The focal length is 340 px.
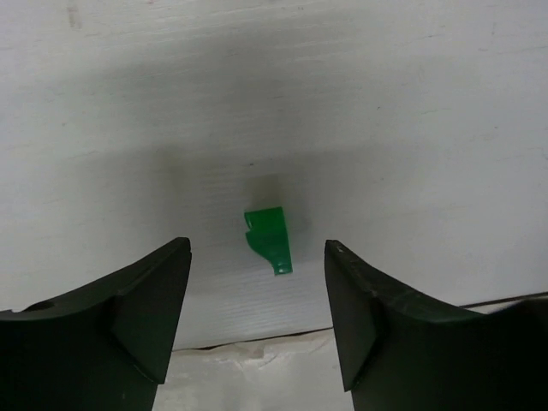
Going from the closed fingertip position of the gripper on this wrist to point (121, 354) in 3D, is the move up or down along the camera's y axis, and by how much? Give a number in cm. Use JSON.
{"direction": "down", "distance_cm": 1.9}

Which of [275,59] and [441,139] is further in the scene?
[441,139]

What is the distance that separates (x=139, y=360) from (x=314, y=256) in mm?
114

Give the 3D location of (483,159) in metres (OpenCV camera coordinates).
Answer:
(0.104, -0.024, 0.160)

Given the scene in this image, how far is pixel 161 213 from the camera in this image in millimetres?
160

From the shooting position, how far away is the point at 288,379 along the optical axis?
0.262 m

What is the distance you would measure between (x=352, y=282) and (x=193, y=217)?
0.090 metres

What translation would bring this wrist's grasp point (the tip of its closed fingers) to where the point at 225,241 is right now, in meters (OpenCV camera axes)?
(-0.016, 0.000, 0.025)

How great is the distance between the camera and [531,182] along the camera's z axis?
0.172m

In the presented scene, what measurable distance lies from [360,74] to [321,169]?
4.4 centimetres

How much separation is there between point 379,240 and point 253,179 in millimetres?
82

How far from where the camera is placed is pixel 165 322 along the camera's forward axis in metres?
0.117

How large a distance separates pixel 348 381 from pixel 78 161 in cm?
13.3

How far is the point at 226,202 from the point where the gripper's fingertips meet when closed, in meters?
0.027

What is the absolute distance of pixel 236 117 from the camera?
5.35 inches

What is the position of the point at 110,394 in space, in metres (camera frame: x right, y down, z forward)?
(-0.037, 0.044, 0.079)

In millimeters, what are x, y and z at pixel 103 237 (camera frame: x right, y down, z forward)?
(-81, 14, 166)

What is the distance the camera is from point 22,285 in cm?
18.0

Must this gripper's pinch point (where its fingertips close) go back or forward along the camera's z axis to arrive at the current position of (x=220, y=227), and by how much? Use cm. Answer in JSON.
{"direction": "forward", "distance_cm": 2.0}

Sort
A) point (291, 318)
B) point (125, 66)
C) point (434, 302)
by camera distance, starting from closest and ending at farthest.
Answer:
point (434, 302)
point (125, 66)
point (291, 318)

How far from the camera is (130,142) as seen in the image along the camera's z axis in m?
0.138

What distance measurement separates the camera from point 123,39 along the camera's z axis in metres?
0.115

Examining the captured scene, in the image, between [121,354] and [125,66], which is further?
[125,66]

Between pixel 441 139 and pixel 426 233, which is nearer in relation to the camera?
pixel 441 139

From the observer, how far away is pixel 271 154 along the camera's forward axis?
0.148 metres

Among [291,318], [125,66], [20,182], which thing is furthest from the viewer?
[291,318]

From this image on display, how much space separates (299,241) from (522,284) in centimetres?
16.6
